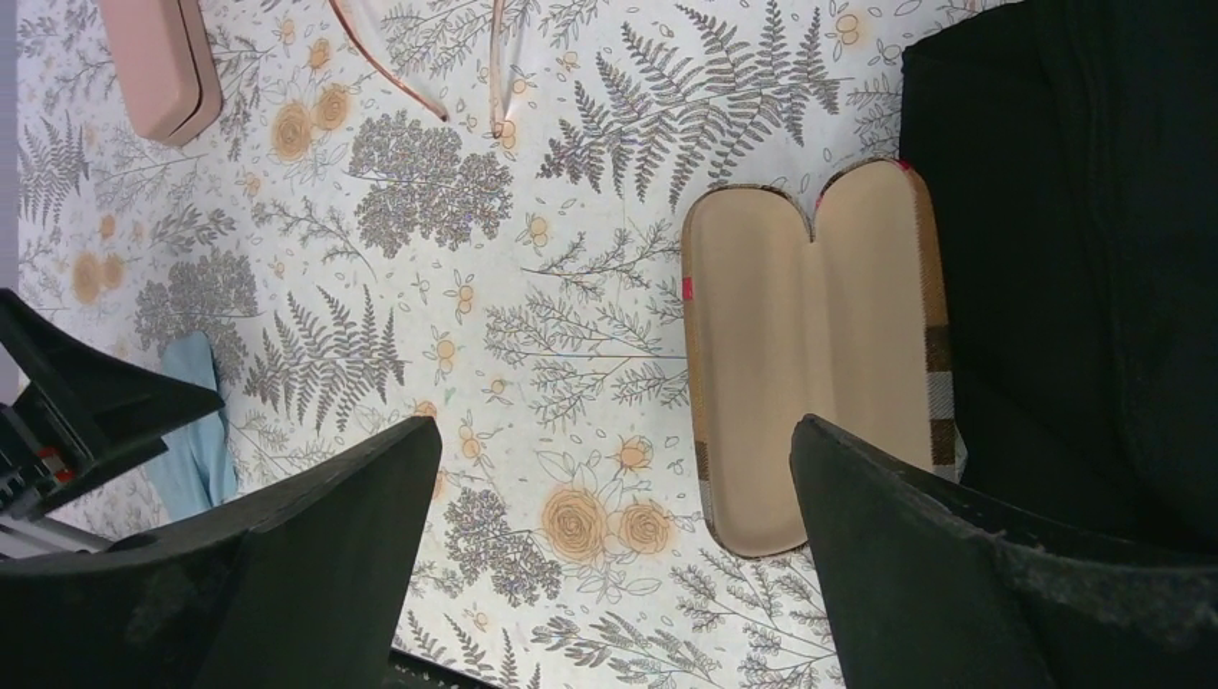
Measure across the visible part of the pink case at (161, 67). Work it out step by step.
True size ≈ 7.0 cm
Endpoints: (118, 78), (210, 55)
Size in the image = √((210 - 118)² + (78 - 55)²) = 95 px
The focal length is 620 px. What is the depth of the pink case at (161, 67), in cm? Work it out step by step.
Depth = focal length · true size / size in the image = 620 · 7.0 / 95 = 45.7 cm
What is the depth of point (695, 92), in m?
0.303
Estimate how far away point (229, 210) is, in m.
0.453
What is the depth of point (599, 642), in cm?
33.5
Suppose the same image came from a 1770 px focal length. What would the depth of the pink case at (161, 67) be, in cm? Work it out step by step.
Depth = focal length · true size / size in the image = 1770 · 7.0 / 95 = 130.4 cm
